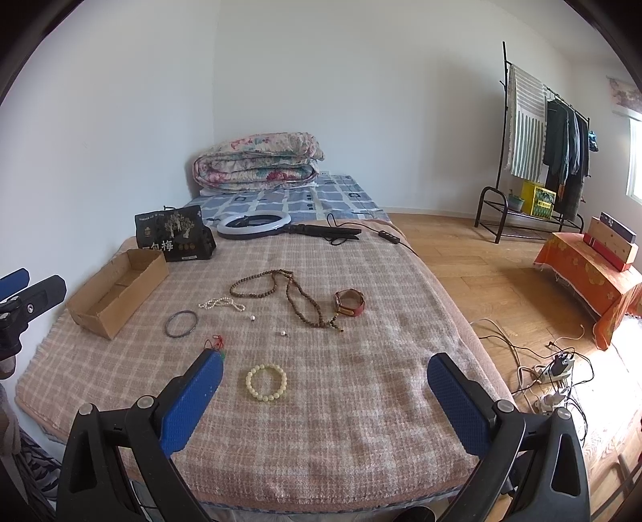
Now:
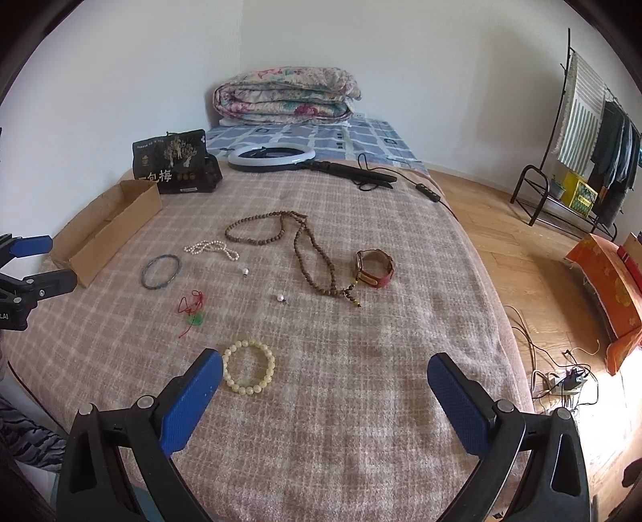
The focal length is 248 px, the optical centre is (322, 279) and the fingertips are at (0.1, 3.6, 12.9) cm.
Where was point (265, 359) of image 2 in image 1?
[279, 375]
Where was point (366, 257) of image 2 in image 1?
[342, 296]
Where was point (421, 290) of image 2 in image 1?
[389, 313]
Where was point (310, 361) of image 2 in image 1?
[312, 372]
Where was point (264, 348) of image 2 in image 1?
[277, 367]
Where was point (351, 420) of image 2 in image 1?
[349, 407]
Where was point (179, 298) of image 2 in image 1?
[203, 342]
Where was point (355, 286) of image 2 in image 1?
[337, 317]
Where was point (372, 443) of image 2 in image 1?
[368, 421]
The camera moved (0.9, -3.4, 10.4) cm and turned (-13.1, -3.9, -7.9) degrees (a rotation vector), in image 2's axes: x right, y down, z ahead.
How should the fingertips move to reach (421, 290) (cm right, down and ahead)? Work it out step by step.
In image 1: (389, 313)
Lens distortion: too large to triangulate
Depth by eye ~ 32.4 cm
Right of the camera ~ 13.7 cm
Down from the camera ~ 1.5 cm
Offset = (right, down, depth) - fingertips = (13.7, 1.5, 32.4) - (0.1, 3.6, 12.9) = (13.6, -2.1, 19.5) cm
Would the fingertips close on that exact spot? no
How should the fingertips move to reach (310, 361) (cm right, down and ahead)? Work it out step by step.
In image 1: (312, 372)
Lens distortion: small
With the camera's turn undone = (312, 372) rotated by (13.1, 3.9, 7.9) degrees = (321, 311)
Parallax in y = 311 - 361 = -50 px
Pixels from centre = 311 - 279 = 32 px
Depth = (focal length * move down - pixels from centre * move ahead) / parallax = (248 * (-3.4) - 32 * 10.4) / (-50) = (-843.2 - 332.8) / (-50) = -1176 / (-50) = 23.5 cm
Right of the camera ~ -1.2 cm
Down from the camera ~ 8.2 cm
Offset = (right, down, depth) - fingertips = (-1.2, 8.2, 23.5) - (0.1, 3.6, 12.9) = (-1.3, 4.6, 10.6) cm
Would the fingertips close on that exact spot? no
